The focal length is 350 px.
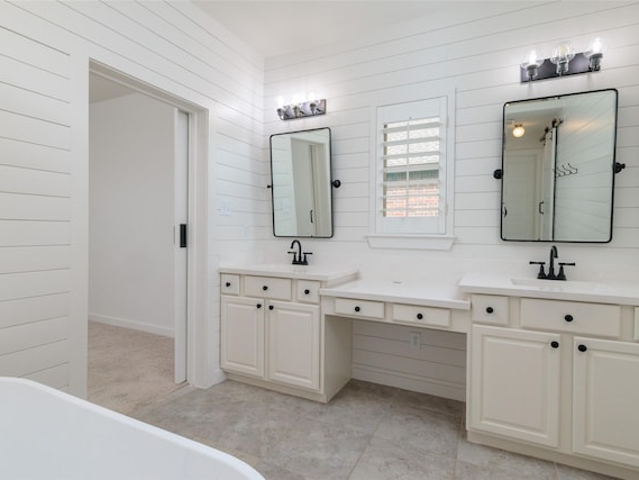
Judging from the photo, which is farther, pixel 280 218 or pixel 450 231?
pixel 280 218

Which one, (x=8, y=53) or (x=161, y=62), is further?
(x=161, y=62)

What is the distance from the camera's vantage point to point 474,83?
243cm

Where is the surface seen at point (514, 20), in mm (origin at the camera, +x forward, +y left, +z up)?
(2322, -1331, 1489)

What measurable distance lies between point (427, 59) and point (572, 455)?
2.65 metres

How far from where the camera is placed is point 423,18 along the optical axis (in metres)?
2.58

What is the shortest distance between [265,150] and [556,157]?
231 cm

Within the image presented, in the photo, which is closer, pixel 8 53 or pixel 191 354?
pixel 8 53

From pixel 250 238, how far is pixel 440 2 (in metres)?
2.35

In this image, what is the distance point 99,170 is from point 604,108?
17.3 feet

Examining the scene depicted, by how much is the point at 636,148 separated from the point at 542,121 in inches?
20.9

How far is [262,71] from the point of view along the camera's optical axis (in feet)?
10.7

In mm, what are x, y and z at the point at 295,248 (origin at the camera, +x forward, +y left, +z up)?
(3098, 207, -80)

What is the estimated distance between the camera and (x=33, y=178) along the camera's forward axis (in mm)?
1668

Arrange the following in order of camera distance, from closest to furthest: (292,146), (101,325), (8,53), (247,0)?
(8,53), (247,0), (292,146), (101,325)

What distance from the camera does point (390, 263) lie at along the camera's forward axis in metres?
2.70

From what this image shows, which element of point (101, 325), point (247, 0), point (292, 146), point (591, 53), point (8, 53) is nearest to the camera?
point (8, 53)

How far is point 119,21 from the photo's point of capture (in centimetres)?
206

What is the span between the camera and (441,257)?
2.53 meters

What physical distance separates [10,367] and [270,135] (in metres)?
2.43

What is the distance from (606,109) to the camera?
2066 mm

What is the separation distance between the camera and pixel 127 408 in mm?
2381

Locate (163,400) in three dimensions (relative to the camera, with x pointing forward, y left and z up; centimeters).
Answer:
(250, 111, -115)
